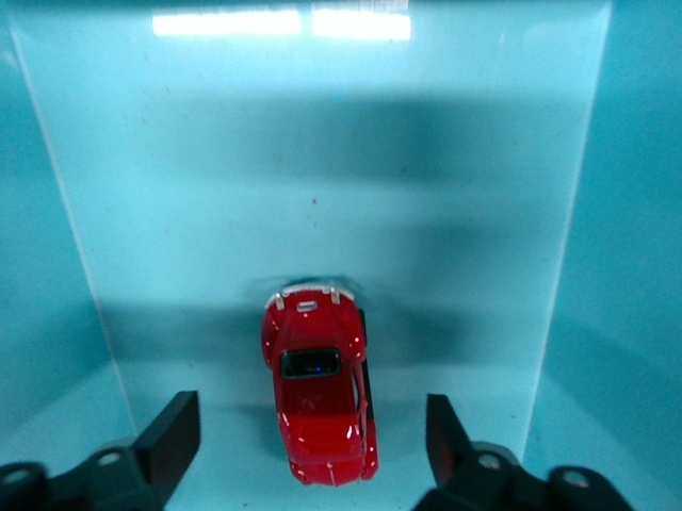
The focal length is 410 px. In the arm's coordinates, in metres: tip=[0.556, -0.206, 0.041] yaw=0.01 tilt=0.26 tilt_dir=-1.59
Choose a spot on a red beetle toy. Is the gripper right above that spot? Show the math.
Red beetle toy: pixel (317, 393)
Where the gripper would land: (316, 404)
Error right in the image ≈ 0.000 m
Error up in the image ≈ 0.004 m
Image right, in the arm's axes = (cos(yaw), sin(yaw)) = (cos(0.01), sin(0.01)) = (1.000, 0.010)
Image up, in the arm's axes = (-sin(yaw), cos(yaw)) = (-0.010, 1.000)
Move = error right * image right + error up * image up = 0.000 * (1.000, 0.010) + 0.004 * (-0.010, 1.000) = (0.000, 0.004) m
New position = tip + move = (0.556, -0.206) + (0.000, 0.004) = (0.556, -0.202) m
Distance to move = sqrt(0.000^2 + 0.004^2) = 0.004 m
Lined up (within 0.02 m)? 0.004 < 0.02, so yes
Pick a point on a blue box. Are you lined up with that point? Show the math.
Blue box: pixel (320, 160)
Where the gripper would land: (316, 404)
Error right in the image ≈ 0.002 m
Error up in the image ≈ 0.090 m
Image right, in the arm's axes = (cos(yaw), sin(yaw)) = (cos(0.01), sin(0.01)) = (1.000, 0.010)
Image up, in the arm's axes = (-sin(yaw), cos(yaw)) = (-0.010, 1.000)
Move = error right * image right + error up * image up = 0.002 * (1.000, 0.010) + 0.090 * (-0.010, 1.000) = (0.001, 0.090) m
New position = tip + move = (0.556, -0.206) + (0.001, 0.090) = (0.557, -0.116) m
Distance to move = sqrt(0.001^2 + 0.090^2) = 0.090 m
Lined up (within 0.02 m)? 0.090 >= 0.02, so no
